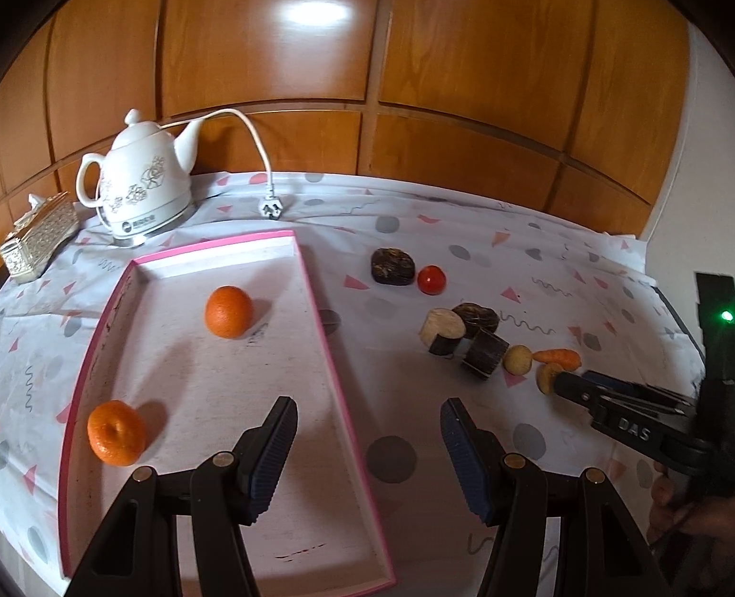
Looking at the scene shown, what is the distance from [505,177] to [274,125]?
0.413 meters

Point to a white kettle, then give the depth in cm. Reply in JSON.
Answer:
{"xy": [139, 197], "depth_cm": 28.3}

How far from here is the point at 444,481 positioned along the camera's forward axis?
0.142 metres

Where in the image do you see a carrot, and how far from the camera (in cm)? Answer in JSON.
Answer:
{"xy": [556, 357], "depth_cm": 22.1}

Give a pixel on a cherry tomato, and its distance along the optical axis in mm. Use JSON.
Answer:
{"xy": [431, 279], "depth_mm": 275}

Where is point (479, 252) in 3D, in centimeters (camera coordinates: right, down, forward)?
(14.7, -6.2, 36.4)

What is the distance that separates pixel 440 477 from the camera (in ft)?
0.473

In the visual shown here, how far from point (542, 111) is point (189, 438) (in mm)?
643

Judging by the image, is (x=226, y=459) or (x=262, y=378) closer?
(x=226, y=459)

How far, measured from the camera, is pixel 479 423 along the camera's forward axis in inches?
6.98

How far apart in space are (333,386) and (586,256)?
462mm

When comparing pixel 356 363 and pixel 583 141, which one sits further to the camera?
pixel 583 141

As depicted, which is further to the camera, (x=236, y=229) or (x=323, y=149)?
(x=323, y=149)

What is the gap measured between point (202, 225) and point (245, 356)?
8.19 inches

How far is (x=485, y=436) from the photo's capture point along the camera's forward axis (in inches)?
3.27

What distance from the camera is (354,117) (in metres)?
0.406

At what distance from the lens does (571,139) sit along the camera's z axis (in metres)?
0.400

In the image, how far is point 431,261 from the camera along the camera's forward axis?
1.077 feet

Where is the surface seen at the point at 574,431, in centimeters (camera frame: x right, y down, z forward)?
(16.7, 10.2, 17.3)

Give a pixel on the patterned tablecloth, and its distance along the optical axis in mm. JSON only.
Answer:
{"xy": [465, 230], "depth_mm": 366}

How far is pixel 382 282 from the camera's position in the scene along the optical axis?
282 millimetres

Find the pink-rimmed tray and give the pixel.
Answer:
(318, 337)

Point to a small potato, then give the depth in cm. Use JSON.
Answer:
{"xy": [518, 359], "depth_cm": 20.7}
